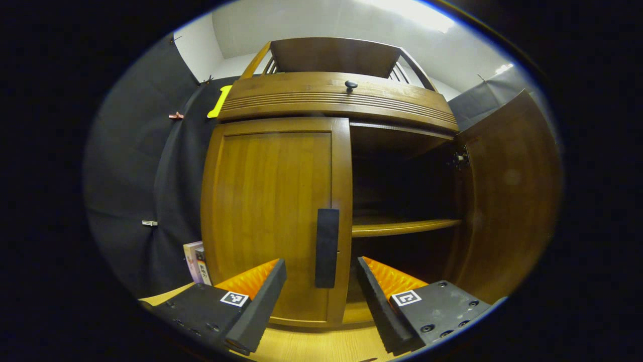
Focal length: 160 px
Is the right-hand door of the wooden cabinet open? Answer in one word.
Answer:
Yes
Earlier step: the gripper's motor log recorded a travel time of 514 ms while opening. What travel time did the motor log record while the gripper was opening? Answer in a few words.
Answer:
514 ms
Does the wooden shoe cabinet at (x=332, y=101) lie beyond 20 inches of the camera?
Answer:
nope
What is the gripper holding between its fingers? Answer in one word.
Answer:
Nothing
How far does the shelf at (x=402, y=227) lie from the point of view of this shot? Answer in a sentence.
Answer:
It's about 10.3 inches away.
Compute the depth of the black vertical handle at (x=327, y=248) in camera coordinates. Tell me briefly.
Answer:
Somewhere near 8.1 inches.
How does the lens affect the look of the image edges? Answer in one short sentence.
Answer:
The fisheye lens curves the scene and leaves the edges of the frame black.
